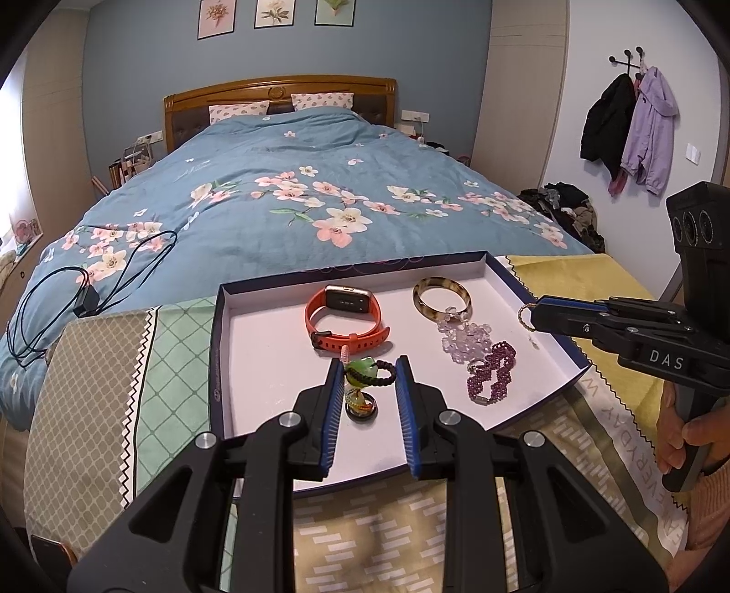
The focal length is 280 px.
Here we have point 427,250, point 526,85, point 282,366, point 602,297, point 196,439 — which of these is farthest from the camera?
point 526,85

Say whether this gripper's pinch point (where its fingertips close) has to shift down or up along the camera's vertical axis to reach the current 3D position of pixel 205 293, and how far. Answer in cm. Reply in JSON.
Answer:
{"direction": "up", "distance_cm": 3.5}

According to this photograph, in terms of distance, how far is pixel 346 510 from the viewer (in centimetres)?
13.3

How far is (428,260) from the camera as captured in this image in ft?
0.979

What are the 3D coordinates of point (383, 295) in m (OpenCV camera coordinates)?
(0.016, 0.001, 0.285)

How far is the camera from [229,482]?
0.062m

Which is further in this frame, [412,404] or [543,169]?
[543,169]

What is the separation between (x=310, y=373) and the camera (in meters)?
0.208

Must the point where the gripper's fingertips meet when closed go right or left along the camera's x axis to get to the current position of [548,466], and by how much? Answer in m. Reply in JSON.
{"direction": "right", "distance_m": 0.049}

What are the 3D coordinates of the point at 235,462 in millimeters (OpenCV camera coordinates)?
(-39, 49, 65)

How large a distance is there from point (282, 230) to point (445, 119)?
7.604 feet

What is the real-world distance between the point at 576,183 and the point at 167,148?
2958 mm

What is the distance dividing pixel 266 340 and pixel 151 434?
0.431 feet

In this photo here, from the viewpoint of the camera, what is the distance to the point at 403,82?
5.893ft

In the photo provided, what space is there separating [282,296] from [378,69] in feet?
7.457

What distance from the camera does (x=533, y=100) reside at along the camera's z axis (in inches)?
57.31

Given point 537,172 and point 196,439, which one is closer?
point 196,439

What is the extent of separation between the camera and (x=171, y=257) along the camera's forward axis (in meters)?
0.408

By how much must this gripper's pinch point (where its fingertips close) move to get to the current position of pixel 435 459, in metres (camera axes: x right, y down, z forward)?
(0.019, 0.011, -0.064)

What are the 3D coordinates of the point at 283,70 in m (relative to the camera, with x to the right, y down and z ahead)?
(-0.631, -1.657, 1.527)

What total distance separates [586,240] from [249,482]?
1.767 m

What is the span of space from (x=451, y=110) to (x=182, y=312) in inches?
102.66

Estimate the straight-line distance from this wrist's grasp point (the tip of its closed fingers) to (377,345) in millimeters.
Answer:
101

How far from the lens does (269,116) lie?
1.504m

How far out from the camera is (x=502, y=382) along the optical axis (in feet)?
0.692

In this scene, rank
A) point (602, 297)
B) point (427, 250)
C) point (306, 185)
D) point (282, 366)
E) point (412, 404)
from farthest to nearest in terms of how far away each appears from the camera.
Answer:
point (306, 185), point (427, 250), point (602, 297), point (282, 366), point (412, 404)

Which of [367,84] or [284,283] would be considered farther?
[367,84]
